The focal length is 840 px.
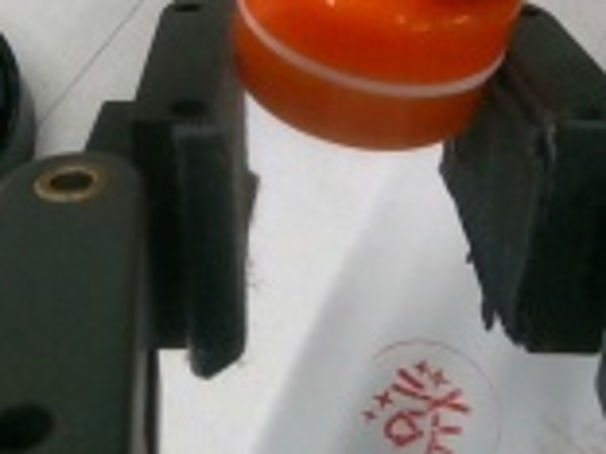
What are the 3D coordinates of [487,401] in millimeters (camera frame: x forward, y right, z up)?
(137, 29, -27)

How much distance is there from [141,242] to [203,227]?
1.1 cm

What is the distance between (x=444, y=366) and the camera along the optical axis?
0.457 feet

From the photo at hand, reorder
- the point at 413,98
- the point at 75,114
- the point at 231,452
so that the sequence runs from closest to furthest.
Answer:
1. the point at 413,98
2. the point at 231,452
3. the point at 75,114

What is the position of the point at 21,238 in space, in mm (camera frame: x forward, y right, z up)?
(67, -23, -1)

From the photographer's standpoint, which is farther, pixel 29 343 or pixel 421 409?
pixel 421 409

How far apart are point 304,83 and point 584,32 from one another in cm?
11.1

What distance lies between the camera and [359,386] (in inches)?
5.46

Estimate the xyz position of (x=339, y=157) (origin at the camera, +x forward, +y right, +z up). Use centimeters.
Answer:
(15.9, 0.7, 1.3)

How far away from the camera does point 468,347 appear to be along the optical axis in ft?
0.46

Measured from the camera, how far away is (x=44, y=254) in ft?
0.21

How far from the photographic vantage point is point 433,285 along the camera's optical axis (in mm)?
146

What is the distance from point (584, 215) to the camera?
81mm

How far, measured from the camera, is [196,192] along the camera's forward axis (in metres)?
0.08

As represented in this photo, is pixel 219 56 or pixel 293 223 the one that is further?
pixel 293 223

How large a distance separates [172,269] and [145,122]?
0.048ft

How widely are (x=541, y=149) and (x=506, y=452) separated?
6.9 centimetres

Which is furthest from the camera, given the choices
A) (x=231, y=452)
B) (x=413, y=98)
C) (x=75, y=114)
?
(x=75, y=114)

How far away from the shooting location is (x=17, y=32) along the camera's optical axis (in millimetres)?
175

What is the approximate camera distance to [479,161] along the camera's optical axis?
3.64 inches

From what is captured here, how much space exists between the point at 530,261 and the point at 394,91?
0.072 feet

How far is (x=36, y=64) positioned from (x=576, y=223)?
12.6cm
